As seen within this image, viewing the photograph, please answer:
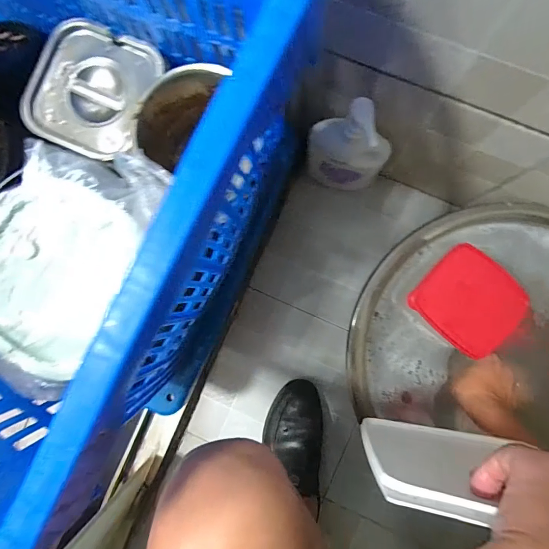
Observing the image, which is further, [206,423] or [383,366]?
[206,423]

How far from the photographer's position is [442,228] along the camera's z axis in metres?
0.543

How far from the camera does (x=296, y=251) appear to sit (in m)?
0.708

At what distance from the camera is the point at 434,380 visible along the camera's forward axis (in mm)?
542

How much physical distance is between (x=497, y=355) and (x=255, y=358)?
40.4 cm

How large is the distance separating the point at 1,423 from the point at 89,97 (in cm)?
34.9

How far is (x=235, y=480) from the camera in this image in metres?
0.252

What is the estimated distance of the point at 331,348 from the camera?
687 millimetres

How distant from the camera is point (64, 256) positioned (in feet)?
1.156

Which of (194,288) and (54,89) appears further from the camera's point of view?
(54,89)

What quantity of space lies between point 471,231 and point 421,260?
0.270ft

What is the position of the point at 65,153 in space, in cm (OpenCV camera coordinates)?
(-19.8, -11.4, 34.6)

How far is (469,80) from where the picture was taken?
37.2 centimetres

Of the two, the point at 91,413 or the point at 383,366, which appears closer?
the point at 91,413

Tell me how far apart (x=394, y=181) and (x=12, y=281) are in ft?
1.961

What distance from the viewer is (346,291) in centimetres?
68.2

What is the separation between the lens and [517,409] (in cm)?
52.9

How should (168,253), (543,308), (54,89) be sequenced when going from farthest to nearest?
1. (543,308)
2. (54,89)
3. (168,253)

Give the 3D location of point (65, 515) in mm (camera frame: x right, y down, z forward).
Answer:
(-106, 123, 186)

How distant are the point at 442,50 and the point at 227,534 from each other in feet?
1.439

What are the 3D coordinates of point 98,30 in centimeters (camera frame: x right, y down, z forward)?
(-19.6, -27.2, 40.6)

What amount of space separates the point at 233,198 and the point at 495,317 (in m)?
0.369

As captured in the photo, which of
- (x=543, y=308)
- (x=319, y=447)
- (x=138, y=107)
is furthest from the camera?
(x=319, y=447)
